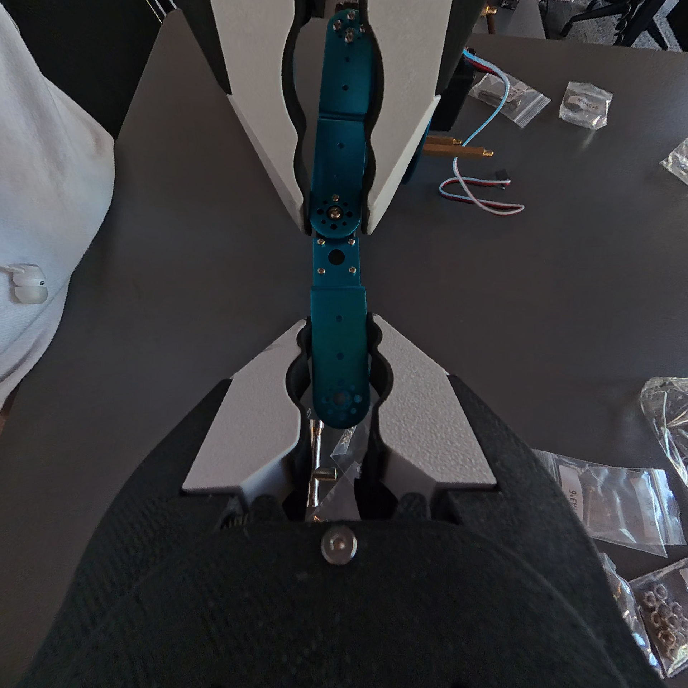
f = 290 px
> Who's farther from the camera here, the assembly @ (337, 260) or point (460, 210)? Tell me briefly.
Comparing point (460, 210) and the assembly @ (337, 260), the more distant object is point (460, 210).
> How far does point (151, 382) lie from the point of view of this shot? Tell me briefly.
The camera is separated from point (151, 382) by 17.8 centimeters.
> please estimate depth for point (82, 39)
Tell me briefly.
From where the picture was taken, point (82, 39) is about 71.1 centimeters away.
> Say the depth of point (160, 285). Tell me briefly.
In camera coordinates, point (160, 285) has a depth of 19.8 centimeters.
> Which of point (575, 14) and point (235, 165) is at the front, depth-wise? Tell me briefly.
Of point (575, 14) and point (235, 165), the one in front from the camera's view is point (235, 165).
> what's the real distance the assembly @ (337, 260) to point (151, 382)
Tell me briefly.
Measured point to point, the assembly @ (337, 260) and point (151, 382) are 13.7 centimeters apart.
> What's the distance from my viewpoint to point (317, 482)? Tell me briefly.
From where the picture was taken, point (317, 482) is about 16.0 centimeters away.
